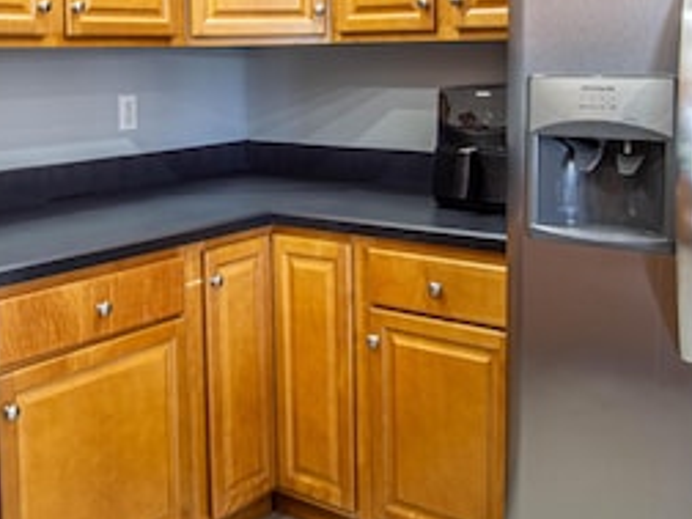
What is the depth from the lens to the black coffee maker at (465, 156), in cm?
257.8
